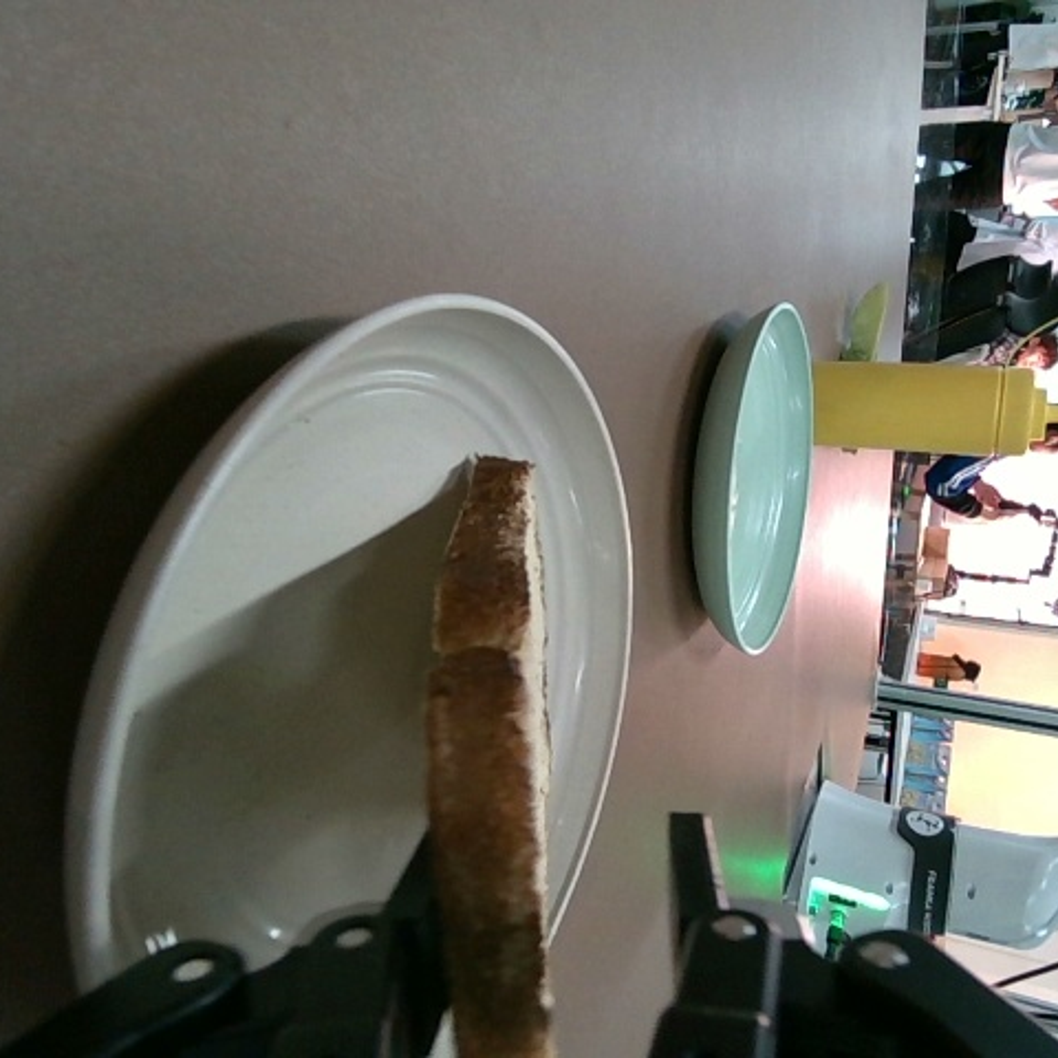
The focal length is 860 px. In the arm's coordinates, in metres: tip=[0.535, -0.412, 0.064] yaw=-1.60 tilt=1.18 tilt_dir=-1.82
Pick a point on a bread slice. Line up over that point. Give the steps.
Bread slice: at (490, 732)
Going straight down, the gripper lands at: (313, 792)
Offset right in the picture ≈ -0.034 m (measured in the arm's xy plane; from this camera angle, the point appears right of the landing spot)
Offset up in the picture ≈ 0.048 m
Picture right, in the arm's axes = (cos(yaw), sin(yaw)) = (cos(-1.60), sin(-1.60)) = (-0.029, -1.000)
Picture up, in the arm's axes = (-sin(yaw), cos(yaw)) = (1.000, -0.029)
Move = offset right · picture right + offset up · picture up = -0.034 · (-0.029, -1.000) + 0.048 · (1.000, -0.029) = (0.049, 0.033) m
Goal = tip + move = (0.535, -0.412) + (0.049, 0.033) = (0.584, -0.379) m
Length of the move = √(0.049² + 0.033²) = 0.059 m
Lined up already (within 0.02 m)? 0.059 ≥ 0.02, so no
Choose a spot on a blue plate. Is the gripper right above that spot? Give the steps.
Blue plate: at (754, 589)
Going straight down, the gripper lands at: (313, 792)
Offset right in the picture ≈ 0.394 m
Offset up in the picture ≈ -0.090 m (measured in the arm's xy plane; from this camera angle, the point appears above the landing spot)
Picture right, in the arm's axes = (cos(yaw), sin(yaw)) = (cos(-1.60), sin(-1.60)) = (-0.029, -1.000)
Picture up, in the arm's axes = (-sin(yaw), cos(yaw)) = (1.000, -0.029)
Move = offset right · picture right + offset up · picture up = 0.394 · (-0.029, -1.000) + (-0.090) · (1.000, -0.029) = (-0.101, -0.391) m
Goal = tip + move = (0.535, -0.412) + (-0.101, -0.391) = (0.434, -0.803) m
Length of the move = √((-0.101)² + (-0.391)²) = 0.404 m
Lined up (within 0.02 m)? 0.404 ≥ 0.02, so no
